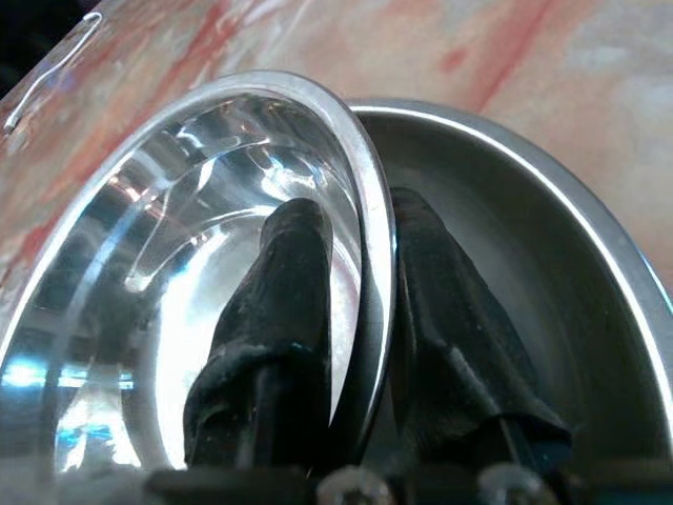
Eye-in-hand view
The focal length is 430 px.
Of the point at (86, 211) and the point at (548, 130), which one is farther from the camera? The point at (86, 211) is deeper.
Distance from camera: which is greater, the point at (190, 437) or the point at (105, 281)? the point at (105, 281)
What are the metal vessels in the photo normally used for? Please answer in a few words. Holding or mixing food
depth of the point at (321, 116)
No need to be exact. I'd estimate 98 millimeters.
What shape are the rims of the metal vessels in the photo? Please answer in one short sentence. The rims are round.
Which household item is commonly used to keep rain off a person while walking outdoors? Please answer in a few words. An umbrella
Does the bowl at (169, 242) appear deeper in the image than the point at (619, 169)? yes
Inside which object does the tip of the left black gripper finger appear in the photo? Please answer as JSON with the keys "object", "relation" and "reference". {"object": "left black gripper finger", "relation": "in", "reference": "left shiny metal bowl"}
